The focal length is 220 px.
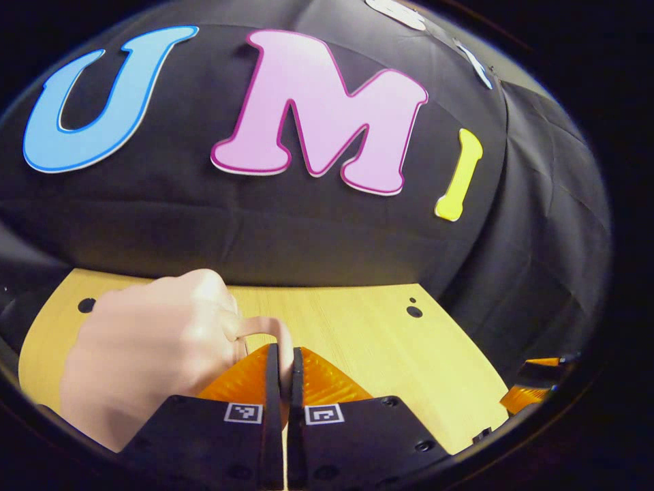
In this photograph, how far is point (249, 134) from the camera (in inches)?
10.73

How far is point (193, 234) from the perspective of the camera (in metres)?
0.342

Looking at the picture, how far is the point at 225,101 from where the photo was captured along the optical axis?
0.226 m

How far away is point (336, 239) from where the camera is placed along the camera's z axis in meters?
0.472

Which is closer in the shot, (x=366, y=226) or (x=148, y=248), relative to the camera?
(x=148, y=248)

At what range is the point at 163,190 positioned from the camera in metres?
0.270

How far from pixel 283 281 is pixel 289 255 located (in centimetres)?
9.0

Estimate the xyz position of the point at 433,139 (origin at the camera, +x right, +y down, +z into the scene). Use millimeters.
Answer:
(254, -269, 403)

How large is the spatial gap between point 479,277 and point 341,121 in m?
0.862

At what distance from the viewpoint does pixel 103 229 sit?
248mm

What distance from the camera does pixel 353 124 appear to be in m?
0.322

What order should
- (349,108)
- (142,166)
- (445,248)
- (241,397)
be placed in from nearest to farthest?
(241,397) → (142,166) → (349,108) → (445,248)

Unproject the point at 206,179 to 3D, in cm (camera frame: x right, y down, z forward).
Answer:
(-18.2, -12.0, 29.1)

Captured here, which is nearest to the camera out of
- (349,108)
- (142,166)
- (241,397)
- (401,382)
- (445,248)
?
(241,397)

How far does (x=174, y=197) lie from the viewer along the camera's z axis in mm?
286

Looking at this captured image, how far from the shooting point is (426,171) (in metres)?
0.449

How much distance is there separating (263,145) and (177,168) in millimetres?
141

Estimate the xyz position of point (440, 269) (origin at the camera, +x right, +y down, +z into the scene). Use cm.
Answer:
(41.8, 9.3, 72.7)

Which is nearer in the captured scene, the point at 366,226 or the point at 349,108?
the point at 349,108

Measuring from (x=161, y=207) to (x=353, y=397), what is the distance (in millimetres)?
385

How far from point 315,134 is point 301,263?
30.4 cm

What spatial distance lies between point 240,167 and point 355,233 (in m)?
0.285

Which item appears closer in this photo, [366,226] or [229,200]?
[229,200]
